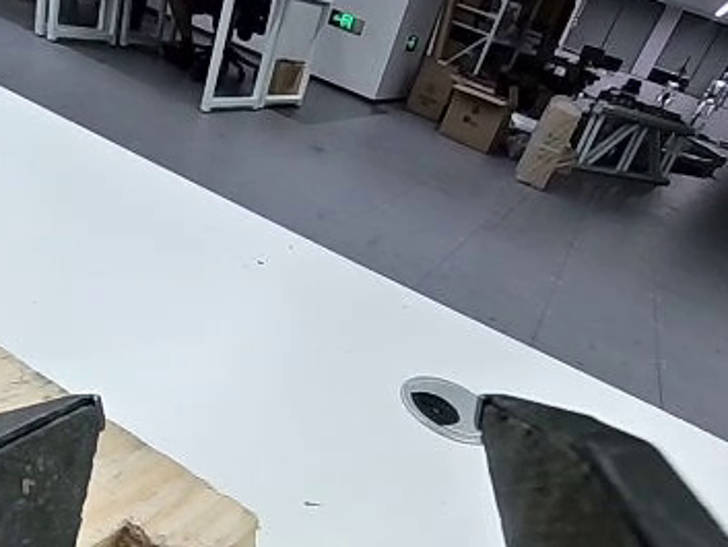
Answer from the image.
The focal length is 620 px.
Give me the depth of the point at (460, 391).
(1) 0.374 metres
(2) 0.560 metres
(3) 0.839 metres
(1)
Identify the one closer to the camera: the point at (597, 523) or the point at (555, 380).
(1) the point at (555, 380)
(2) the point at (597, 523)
(2)
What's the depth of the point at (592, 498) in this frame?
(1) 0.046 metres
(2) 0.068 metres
(2)
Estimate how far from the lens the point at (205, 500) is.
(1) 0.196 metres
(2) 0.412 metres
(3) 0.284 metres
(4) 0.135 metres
(1)
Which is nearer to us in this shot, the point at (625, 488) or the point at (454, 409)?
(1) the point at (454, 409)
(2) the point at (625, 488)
(2)
